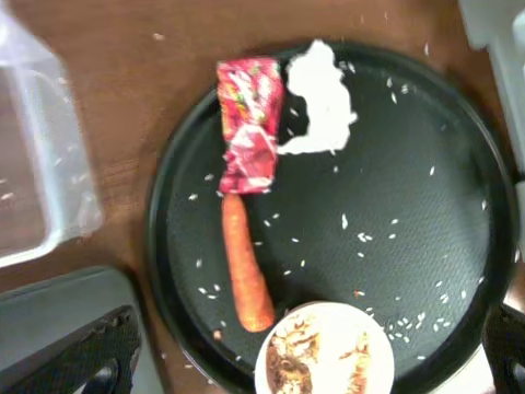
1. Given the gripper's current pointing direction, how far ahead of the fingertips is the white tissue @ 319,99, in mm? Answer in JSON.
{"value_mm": 263}
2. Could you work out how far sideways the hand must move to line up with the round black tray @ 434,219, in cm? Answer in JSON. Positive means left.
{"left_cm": -12.5}
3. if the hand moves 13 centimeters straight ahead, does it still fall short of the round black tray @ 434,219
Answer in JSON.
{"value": true}
